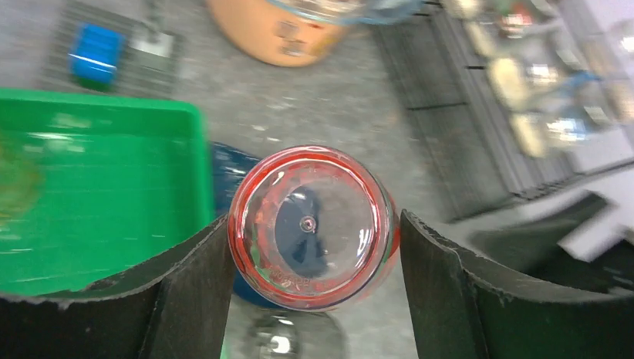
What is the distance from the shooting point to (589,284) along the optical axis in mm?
254

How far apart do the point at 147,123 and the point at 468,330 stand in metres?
0.37

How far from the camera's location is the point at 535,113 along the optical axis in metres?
0.46

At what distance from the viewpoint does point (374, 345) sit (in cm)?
43.1

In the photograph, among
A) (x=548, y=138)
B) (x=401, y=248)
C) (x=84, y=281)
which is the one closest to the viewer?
(x=401, y=248)

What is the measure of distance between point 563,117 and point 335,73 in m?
0.34

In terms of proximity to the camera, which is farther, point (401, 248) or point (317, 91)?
point (317, 91)

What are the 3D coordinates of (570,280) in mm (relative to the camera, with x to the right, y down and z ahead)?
(206, 82, 263)

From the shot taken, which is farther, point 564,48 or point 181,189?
point 564,48

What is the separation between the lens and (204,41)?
0.46 metres

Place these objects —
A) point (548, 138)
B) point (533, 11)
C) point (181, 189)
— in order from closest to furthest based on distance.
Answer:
point (181, 189), point (533, 11), point (548, 138)

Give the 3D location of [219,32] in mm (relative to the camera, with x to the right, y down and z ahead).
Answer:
(-140, -212, 477)

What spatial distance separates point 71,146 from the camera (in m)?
0.35

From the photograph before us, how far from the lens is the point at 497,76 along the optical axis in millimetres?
472

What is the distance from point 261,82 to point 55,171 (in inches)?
10.54

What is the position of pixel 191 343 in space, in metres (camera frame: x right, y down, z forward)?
(-0.035, 0.045, 0.092)

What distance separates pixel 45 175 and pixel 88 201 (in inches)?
1.75

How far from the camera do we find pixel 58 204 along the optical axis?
326 mm

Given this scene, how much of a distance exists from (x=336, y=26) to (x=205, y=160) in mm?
233

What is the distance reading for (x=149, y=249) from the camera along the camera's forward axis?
0.35 metres

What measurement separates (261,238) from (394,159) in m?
0.46

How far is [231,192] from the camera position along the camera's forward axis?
1.266 feet

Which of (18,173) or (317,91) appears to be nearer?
(18,173)
